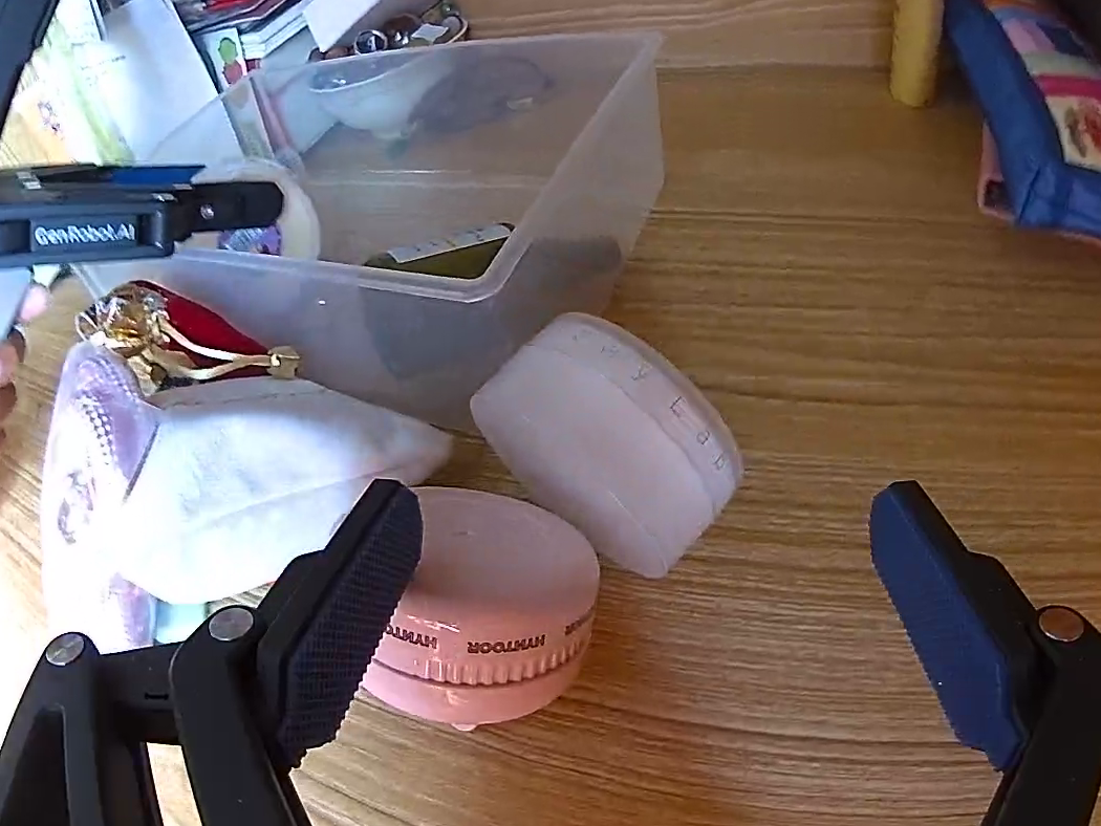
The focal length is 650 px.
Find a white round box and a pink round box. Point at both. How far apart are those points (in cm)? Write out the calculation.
White round box: pixel (611, 433), depth ≈ 13.1 cm
Pink round box: pixel (486, 622), depth ≈ 11.3 cm
Difference across the image ≈ 4.2 cm
Depth difference = 13.1 - 11.3 = 1.8 cm
Straight-line distance = sqrt(difference across the image^2 + depth difference^2) = sqrt(4.2^2 + 1.8^2) = 4.6 cm
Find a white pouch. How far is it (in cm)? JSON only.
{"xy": [255, 475], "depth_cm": 14.6}
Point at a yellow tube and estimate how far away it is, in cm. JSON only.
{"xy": [921, 14], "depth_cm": 28.0}
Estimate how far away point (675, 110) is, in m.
0.35
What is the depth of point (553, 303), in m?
0.19
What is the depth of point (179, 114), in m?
0.33
